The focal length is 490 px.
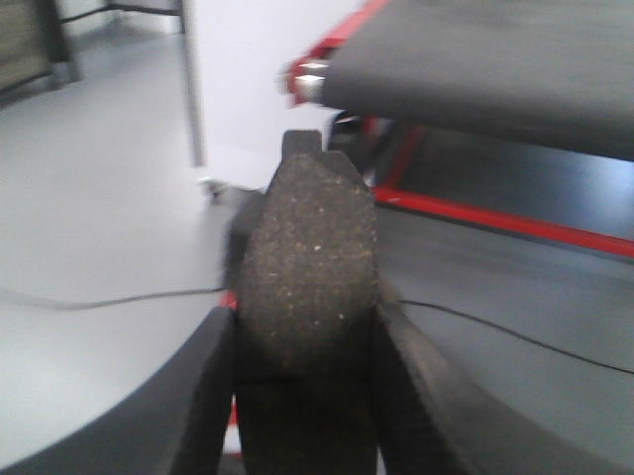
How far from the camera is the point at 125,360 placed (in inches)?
51.87

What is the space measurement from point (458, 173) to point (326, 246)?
207.8 centimetres

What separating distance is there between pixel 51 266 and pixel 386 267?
3.632 ft

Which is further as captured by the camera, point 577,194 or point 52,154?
point 52,154

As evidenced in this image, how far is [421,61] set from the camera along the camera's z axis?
0.960m

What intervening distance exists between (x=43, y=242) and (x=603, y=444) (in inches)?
69.32

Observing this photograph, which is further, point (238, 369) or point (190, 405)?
point (238, 369)

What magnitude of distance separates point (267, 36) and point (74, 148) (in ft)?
4.043

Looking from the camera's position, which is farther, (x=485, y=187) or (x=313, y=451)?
(x=485, y=187)

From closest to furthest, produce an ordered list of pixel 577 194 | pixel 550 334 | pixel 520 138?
pixel 520 138, pixel 550 334, pixel 577 194

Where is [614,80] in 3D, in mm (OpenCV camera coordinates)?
(560, -250, 889)

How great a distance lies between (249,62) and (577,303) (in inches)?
49.84

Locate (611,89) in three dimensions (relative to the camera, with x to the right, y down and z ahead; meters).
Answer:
(0.536, -0.226, 0.860)

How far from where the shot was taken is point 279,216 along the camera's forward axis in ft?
0.426

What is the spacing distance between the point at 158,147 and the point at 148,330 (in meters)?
1.091

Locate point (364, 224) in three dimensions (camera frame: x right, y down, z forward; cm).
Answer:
(1.5, 0.2, 12.8)

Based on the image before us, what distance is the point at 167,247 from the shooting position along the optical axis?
1.697 m

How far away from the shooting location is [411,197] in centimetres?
174.1

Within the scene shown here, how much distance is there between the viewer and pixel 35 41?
102.17 inches

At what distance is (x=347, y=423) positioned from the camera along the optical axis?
0.406 feet

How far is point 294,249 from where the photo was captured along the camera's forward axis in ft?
0.404

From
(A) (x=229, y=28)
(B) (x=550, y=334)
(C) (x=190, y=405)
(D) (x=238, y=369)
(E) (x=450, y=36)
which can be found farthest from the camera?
(A) (x=229, y=28)

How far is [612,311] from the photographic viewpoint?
1.492 metres
